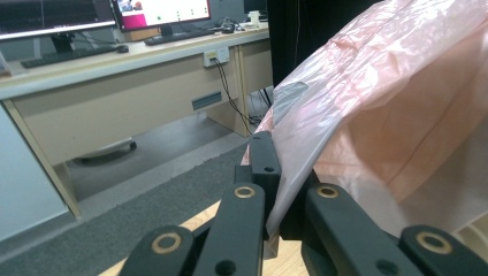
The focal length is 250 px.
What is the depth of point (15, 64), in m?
1.218
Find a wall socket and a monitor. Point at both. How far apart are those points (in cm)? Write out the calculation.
Wall socket: pixel (219, 54), depth: about 148.0 cm
Monitor: pixel (140, 14), depth: about 148.7 cm
Difference in the image plane: about 53.2 cm
Depth difference = 148.7 - 148.0 = 0.7 cm
Straight-line distance = sqrt(difference in the image plane^2 + depth difference^2) = sqrt(53.2^2 + 0.7^2) = 53.2 cm
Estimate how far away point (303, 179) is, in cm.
7.5
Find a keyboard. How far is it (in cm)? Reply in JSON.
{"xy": [50, 59], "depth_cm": 122.7}
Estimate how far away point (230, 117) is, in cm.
194.3
